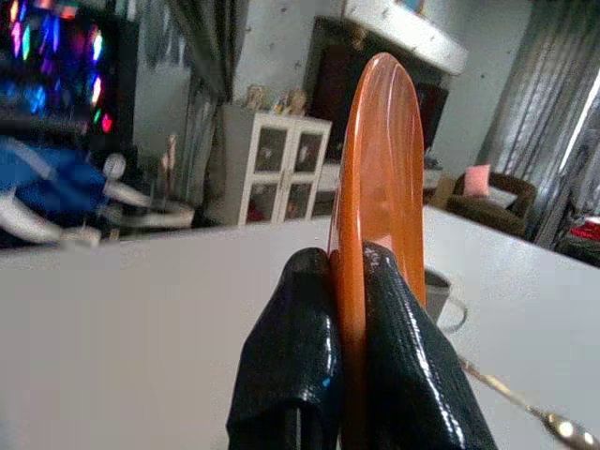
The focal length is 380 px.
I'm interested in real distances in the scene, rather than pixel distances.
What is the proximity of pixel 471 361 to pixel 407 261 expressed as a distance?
1.161 feet

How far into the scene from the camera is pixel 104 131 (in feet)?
3.17

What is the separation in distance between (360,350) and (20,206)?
2.468 feet

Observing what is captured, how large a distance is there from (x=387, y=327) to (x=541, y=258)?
1145 mm

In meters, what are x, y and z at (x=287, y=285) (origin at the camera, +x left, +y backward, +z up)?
(0.003, -0.072, -0.012)

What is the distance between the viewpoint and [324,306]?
6.7 centimetres

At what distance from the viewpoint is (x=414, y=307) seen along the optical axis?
65 millimetres

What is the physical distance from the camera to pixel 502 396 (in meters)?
0.44

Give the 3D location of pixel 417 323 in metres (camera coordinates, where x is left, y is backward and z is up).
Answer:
(-0.019, -0.061, -0.016)

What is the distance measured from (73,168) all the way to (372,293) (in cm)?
84.6

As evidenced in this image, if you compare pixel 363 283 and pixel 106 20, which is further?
pixel 106 20

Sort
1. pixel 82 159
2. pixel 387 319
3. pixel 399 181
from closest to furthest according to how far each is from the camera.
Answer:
pixel 387 319 → pixel 399 181 → pixel 82 159

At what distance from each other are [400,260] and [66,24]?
3.363ft

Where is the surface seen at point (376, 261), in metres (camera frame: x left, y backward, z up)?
(-0.014, -0.075, -0.007)

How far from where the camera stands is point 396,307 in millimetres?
63

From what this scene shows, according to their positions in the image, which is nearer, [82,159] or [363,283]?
[363,283]

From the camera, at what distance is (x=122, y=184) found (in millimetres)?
858

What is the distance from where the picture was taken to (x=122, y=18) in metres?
0.90

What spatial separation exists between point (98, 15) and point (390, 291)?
1.09m

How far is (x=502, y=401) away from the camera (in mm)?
429

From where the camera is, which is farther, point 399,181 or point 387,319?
point 399,181

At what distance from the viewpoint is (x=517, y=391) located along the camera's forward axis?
44.9 centimetres

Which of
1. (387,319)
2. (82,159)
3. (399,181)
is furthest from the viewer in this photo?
(82,159)
